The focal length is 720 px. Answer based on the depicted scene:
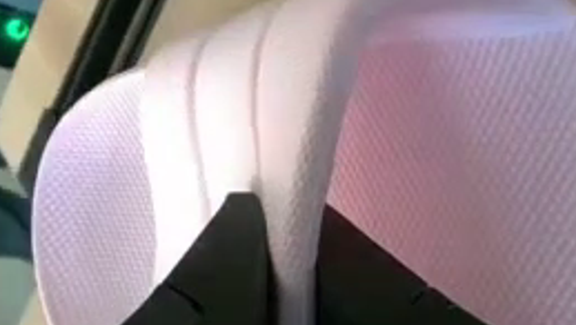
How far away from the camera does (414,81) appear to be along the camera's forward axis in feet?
0.53

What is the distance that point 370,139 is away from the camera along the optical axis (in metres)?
0.16

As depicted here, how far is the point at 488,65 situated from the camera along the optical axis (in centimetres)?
16.1

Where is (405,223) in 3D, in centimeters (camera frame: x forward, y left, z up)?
(16.4, -2.6, -1.3)

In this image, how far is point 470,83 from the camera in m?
0.16

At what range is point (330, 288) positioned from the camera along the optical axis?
3.05 inches

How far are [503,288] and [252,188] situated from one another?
80mm

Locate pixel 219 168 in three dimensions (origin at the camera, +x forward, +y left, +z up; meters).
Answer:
(0.119, 0.012, -0.001)

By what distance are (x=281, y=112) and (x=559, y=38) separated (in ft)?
0.28

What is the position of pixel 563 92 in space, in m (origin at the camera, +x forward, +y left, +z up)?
(0.161, -0.059, 0.016)

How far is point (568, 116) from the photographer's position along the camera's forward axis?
16.2 cm

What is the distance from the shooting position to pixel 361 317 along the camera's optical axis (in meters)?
0.07

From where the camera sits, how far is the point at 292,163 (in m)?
0.10

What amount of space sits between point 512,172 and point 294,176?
0.09 meters

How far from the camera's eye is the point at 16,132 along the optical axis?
56.5cm
